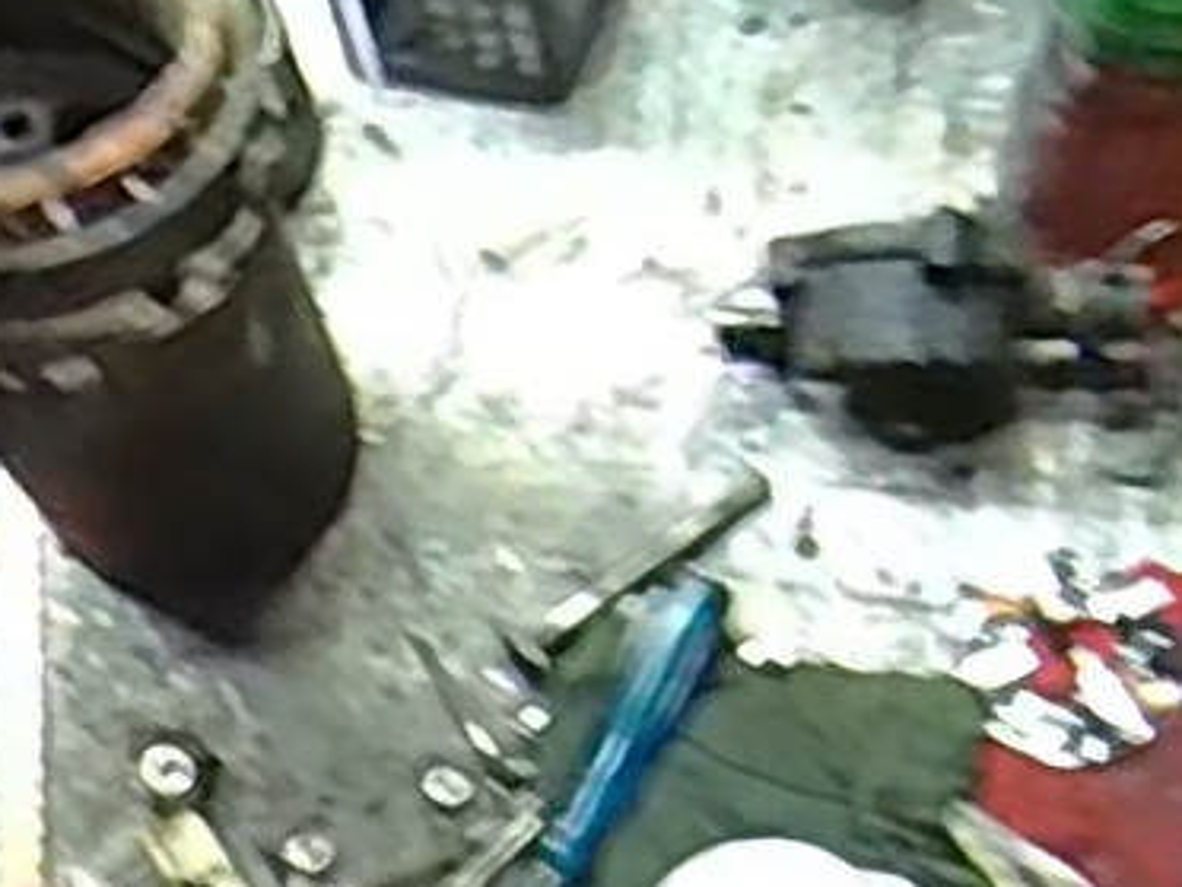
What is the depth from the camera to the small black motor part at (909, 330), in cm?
64.0
